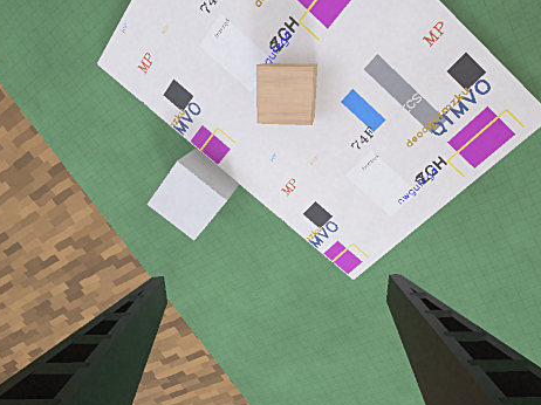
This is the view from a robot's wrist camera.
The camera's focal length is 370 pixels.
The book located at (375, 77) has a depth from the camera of 22.9 centimetres.
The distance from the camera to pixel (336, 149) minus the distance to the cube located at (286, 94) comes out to 4.0 centimetres.
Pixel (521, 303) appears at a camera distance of 28.3 centimetres.
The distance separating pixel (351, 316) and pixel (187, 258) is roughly 15.0 centimetres.
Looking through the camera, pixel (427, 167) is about 24.4 centimetres away.
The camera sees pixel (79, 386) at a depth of 7.1 centimetres.
